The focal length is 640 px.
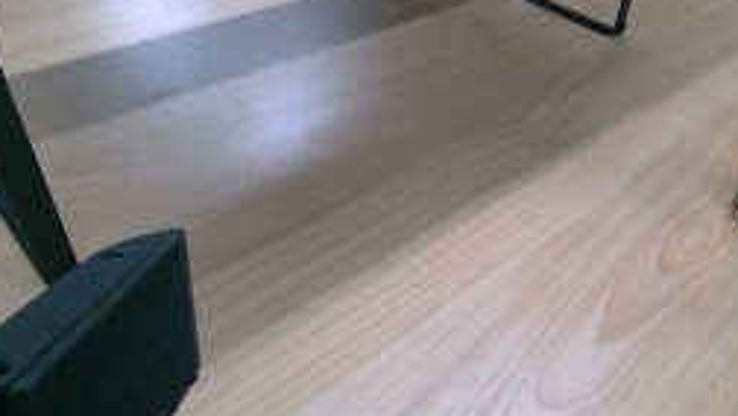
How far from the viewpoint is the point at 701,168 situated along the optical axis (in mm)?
432

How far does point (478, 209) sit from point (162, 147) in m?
0.206

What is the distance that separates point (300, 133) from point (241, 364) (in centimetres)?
19.3

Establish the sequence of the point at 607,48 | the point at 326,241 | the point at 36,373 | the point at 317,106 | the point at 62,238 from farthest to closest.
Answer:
the point at 607,48 > the point at 317,106 > the point at 326,241 > the point at 62,238 > the point at 36,373

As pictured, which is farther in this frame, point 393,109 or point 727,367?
point 393,109

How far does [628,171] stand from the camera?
42.6 centimetres

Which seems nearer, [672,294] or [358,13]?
[672,294]

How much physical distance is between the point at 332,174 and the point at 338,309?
113mm

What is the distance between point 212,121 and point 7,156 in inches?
7.38

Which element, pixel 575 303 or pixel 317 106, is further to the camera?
pixel 317 106

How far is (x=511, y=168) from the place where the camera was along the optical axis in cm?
42.1

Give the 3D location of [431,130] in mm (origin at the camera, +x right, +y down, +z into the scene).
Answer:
(45, -55, 452)

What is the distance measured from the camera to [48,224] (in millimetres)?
292

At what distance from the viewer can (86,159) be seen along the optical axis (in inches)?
15.94

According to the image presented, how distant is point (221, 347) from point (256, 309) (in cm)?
2.7

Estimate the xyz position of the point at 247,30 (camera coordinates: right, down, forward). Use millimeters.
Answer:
(-104, -153, 559)

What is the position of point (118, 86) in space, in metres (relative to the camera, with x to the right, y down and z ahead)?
(-0.180, -0.088, 0.475)

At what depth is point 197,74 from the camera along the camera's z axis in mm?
497

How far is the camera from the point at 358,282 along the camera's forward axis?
1.098ft

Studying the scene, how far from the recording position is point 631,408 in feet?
0.918

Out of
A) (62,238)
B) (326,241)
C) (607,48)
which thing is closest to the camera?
(62,238)

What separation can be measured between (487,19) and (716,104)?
223 mm

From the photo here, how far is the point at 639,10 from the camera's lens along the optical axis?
26.03 inches
